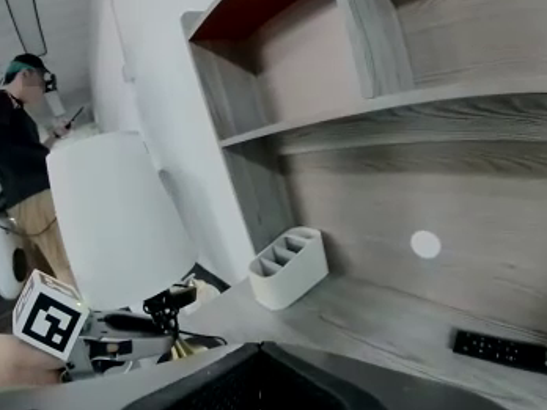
The object referred to as the white organizer is roughly 18.4 cm long.
The width of the white organizer is 13.1 cm.
